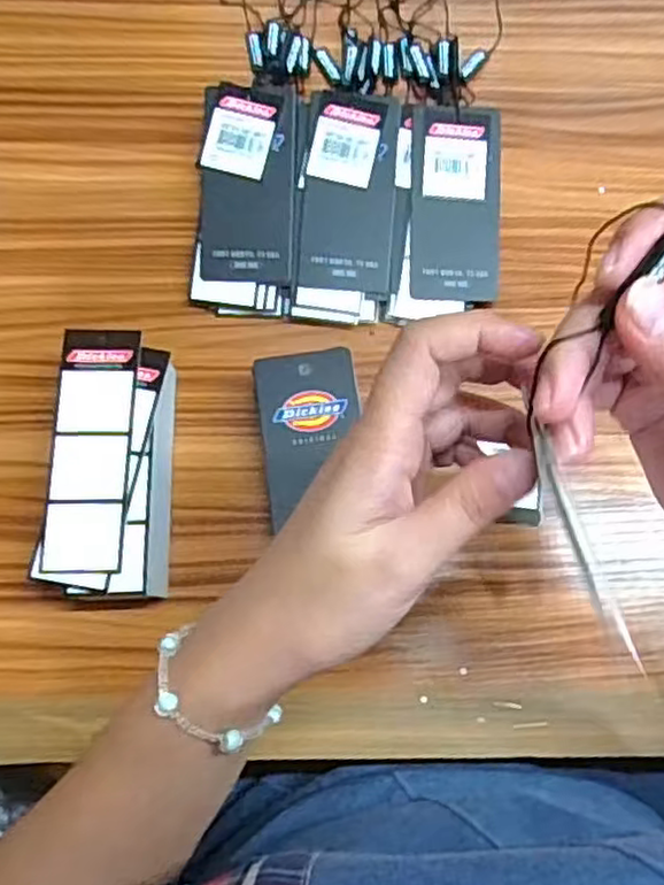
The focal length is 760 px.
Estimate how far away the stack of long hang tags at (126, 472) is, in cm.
38.0
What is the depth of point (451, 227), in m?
0.41
